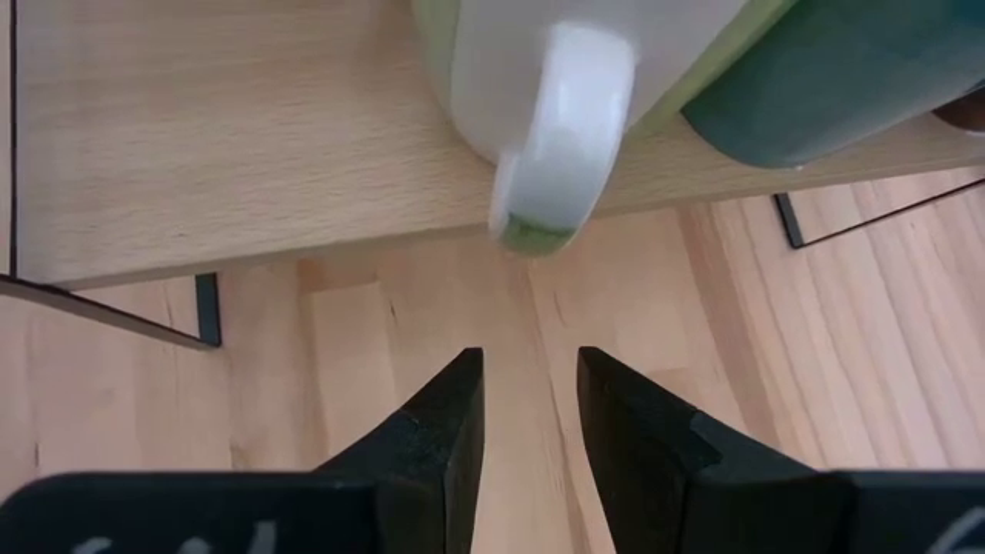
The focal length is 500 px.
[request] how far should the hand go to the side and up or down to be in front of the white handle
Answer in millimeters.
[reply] Right: 0 millimetres, then up: 43 millimetres
